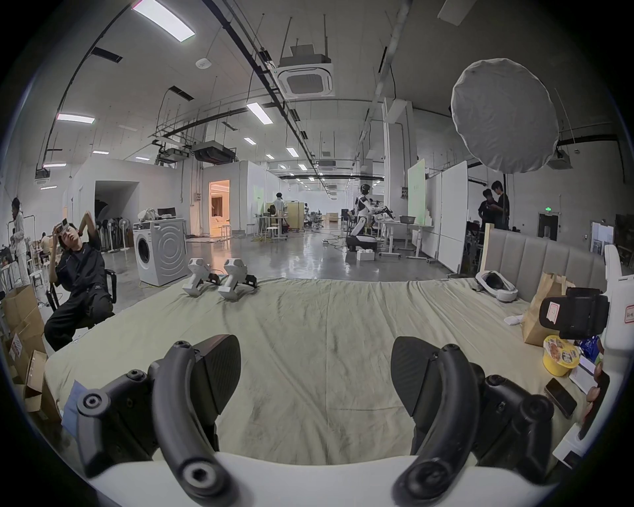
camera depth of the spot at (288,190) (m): 7.25
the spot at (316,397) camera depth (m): 0.32
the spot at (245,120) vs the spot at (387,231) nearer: spot at (387,231)
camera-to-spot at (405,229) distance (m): 5.05
